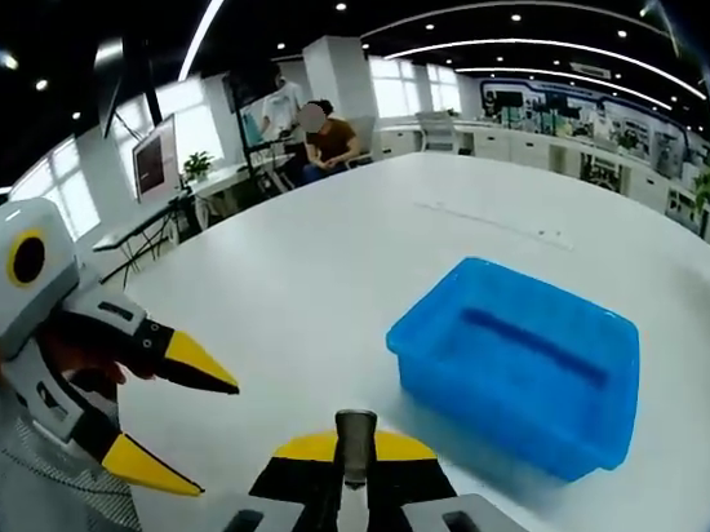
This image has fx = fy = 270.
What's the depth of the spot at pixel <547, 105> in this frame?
129.8in

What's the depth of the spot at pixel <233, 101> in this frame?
60.5in

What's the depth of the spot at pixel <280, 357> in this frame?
9.2in

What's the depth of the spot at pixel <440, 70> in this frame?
177.9in

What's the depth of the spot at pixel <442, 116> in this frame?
94.1in

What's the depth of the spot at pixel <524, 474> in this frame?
4.3in

